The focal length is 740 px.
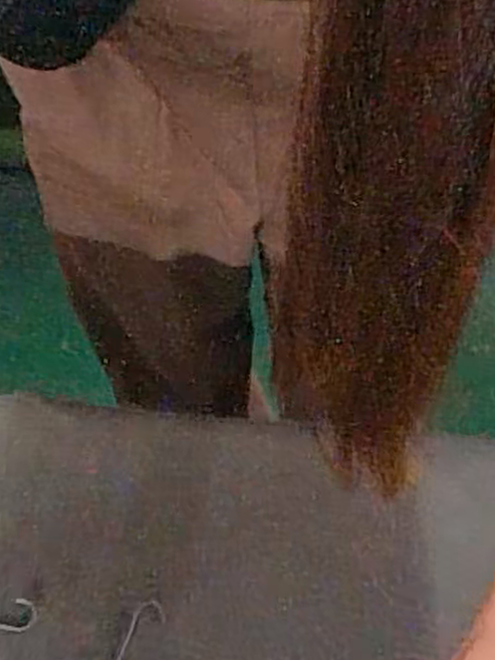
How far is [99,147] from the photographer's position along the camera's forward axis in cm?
48.5

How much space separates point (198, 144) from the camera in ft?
1.531

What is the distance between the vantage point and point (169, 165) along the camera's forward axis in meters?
0.488

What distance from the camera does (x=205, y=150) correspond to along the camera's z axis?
18.46 inches

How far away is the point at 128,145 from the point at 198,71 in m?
0.087

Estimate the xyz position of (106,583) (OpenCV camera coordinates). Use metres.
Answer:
(-0.070, 0.123, 0.376)

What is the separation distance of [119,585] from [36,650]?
4.6 cm

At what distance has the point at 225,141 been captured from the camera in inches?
18.01

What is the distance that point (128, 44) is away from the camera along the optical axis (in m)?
0.407

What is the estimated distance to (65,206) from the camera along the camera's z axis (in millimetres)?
530

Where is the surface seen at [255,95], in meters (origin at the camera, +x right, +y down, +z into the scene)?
(0.004, -0.136, 0.416)

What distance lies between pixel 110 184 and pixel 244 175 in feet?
0.334

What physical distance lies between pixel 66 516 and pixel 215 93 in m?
0.251

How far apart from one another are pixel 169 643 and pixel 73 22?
1.026 ft

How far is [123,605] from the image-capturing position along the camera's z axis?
36.9 centimetres

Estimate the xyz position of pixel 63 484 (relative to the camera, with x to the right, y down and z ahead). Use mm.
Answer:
(-99, 81, 405)

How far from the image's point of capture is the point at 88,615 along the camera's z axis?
36.6 centimetres
